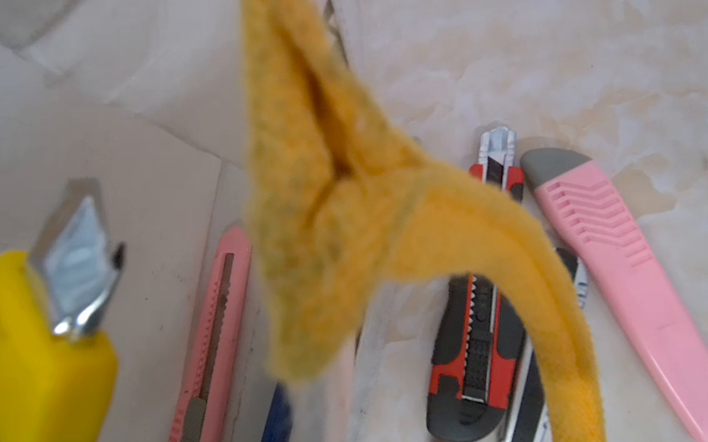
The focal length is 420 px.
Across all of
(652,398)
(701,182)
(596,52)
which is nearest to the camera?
(652,398)

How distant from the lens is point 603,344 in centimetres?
22.7

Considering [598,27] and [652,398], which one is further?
[598,27]

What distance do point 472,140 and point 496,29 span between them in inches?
2.72

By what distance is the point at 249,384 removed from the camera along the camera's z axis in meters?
0.246

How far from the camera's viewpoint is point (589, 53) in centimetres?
26.4

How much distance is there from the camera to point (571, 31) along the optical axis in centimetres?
26.9

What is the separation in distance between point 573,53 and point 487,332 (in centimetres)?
16.4

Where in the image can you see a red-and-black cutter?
(476, 346)

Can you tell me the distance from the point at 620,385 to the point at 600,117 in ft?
0.452

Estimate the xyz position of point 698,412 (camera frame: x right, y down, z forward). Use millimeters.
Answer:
(163, 86, 207)

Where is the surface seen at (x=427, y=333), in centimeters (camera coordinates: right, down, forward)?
(4.1, 6.0, 24.0)

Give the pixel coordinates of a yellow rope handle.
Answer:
(573,410)

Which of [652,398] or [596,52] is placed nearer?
[652,398]

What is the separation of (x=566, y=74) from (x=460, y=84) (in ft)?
0.196

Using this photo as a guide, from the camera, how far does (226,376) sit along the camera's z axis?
0.248 metres

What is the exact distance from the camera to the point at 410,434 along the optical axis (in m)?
0.228

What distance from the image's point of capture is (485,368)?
0.217 metres

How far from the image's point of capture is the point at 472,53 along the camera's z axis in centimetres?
27.6
